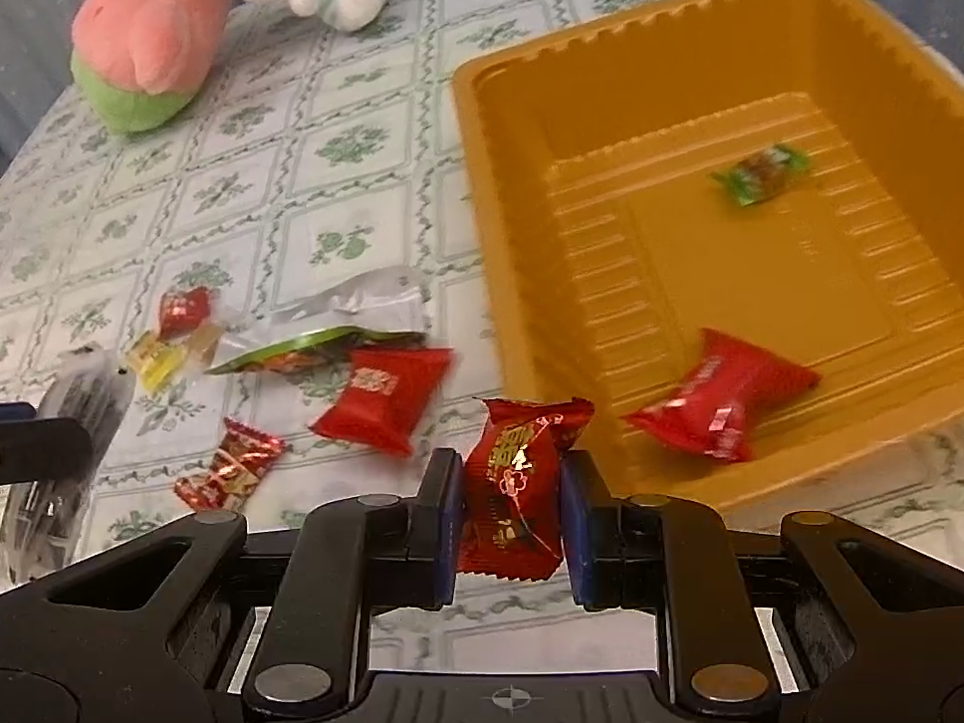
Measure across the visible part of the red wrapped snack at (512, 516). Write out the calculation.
True size ≈ 3.4 cm
Opposite edges: (499, 578), (536, 403)
Apparent size = sqrt((536 - 499)^2 + (578 - 403)^2) = 179 px
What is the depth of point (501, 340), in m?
0.26
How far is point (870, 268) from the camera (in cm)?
30.1
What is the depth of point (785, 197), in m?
0.34
